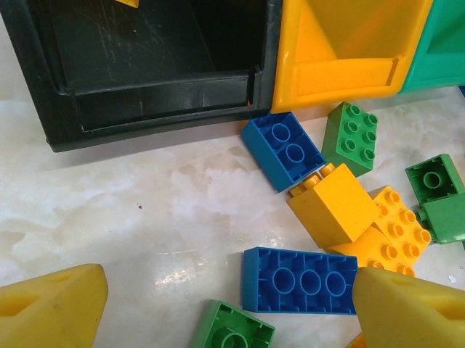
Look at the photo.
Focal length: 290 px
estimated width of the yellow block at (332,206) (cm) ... 4.3
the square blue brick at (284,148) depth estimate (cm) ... 18.2
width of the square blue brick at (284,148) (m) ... 0.037
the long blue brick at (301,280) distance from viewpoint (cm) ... 15.7
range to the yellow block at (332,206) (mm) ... 164
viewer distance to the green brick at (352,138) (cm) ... 20.5
